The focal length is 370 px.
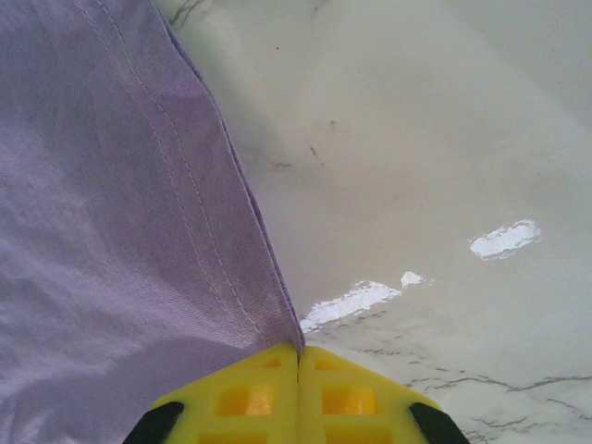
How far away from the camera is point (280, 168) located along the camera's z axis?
11.2 cm

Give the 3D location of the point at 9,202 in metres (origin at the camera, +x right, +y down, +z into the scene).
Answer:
(-0.110, -0.009, 0.139)

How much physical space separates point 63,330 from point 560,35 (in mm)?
200

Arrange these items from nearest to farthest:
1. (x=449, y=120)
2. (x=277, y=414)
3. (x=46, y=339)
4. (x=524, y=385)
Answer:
(x=277, y=414)
(x=449, y=120)
(x=524, y=385)
(x=46, y=339)

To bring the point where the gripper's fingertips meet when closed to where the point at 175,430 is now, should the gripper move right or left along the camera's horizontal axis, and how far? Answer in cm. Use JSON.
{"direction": "left", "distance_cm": 1.9}

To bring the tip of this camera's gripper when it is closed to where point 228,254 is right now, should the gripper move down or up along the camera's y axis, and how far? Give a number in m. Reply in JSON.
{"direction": "up", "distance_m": 0.026}

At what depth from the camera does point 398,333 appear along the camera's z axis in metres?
0.12

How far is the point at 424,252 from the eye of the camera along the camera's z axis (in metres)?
0.11

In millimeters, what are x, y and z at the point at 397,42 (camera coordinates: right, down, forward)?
(27, -48, 95)

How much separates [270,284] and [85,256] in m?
0.08

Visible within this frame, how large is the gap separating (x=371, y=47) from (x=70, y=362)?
175 millimetres

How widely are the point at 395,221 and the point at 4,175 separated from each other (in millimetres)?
142

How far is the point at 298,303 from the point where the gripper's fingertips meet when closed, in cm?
3.4

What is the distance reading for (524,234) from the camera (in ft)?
0.34

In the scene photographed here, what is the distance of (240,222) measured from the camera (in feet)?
0.40

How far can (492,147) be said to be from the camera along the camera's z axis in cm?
9.9

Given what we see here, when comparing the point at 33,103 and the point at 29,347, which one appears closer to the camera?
the point at 33,103

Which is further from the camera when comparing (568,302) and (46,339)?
(46,339)

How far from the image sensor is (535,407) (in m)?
0.12

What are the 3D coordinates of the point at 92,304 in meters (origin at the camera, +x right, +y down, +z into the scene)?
(-0.083, 0.033, 0.147)

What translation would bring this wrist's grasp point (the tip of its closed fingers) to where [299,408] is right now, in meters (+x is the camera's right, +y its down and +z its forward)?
(0.000, -0.004, -0.030)

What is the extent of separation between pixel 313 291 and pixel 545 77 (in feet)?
0.29

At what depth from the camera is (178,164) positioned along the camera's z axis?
0.402 feet

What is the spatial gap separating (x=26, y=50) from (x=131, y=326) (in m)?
0.10

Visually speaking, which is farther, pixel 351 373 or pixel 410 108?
pixel 410 108

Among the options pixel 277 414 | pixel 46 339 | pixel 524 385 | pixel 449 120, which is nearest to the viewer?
pixel 277 414

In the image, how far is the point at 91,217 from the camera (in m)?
0.14
